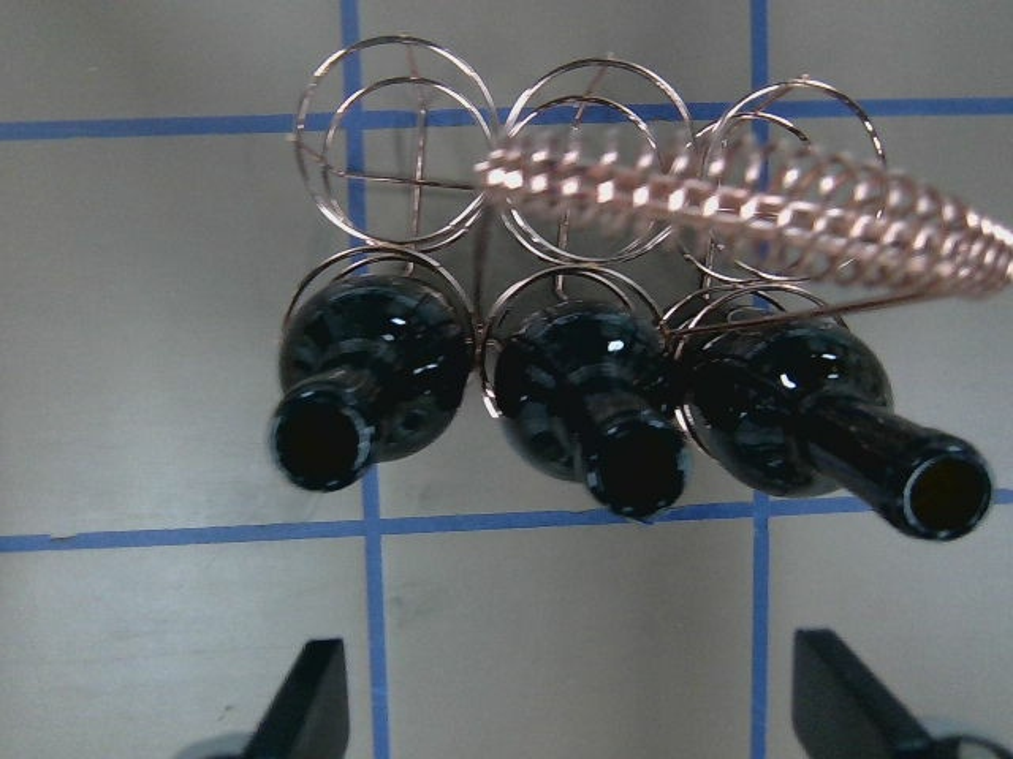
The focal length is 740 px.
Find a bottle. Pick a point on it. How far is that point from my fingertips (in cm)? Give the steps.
Where the fingertips would meet: pixel (563, 644), depth ≈ 16.0 cm
Bottle: pixel (374, 362), depth ≈ 21.4 cm
Forward = object depth − fingertip depth = 21.4 − 16.0 = 5.4 cm
Right of the fingertips ≈ -5.1 cm
Down from the fingertips ≈ -6.3 cm
Distance = √(forward² + right² + down²) = √(5.4² + (-5.1)² + (-6.3)²) = 9.7 cm
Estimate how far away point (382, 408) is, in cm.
19.6
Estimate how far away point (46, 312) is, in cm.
42.6
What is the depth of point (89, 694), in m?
0.447
